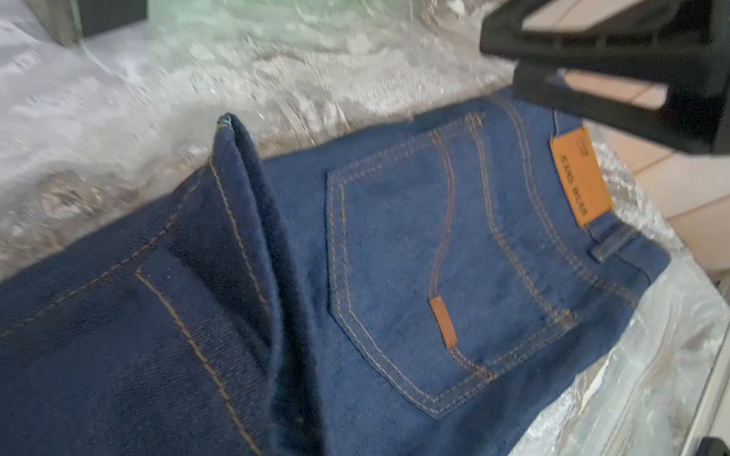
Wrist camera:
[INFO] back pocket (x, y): (429, 284)
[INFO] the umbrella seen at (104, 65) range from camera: Umbrella not visible
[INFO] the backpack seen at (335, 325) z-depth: No backpack in this image
